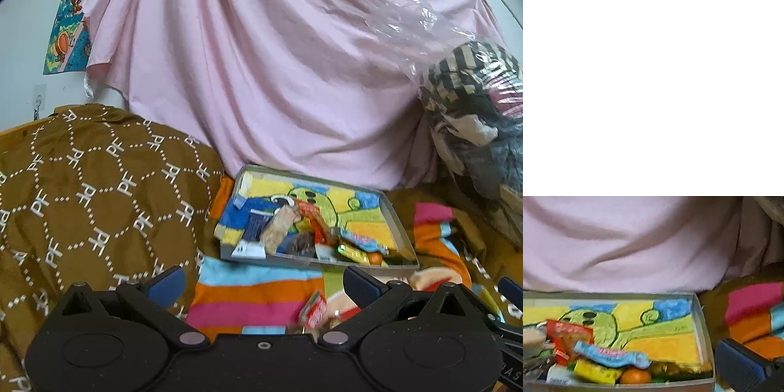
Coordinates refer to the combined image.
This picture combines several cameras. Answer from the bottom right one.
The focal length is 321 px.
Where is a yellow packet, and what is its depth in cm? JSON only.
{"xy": [597, 372], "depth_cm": 35.1}
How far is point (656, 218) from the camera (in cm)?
60.0
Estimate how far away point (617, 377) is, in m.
0.355
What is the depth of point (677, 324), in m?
0.522
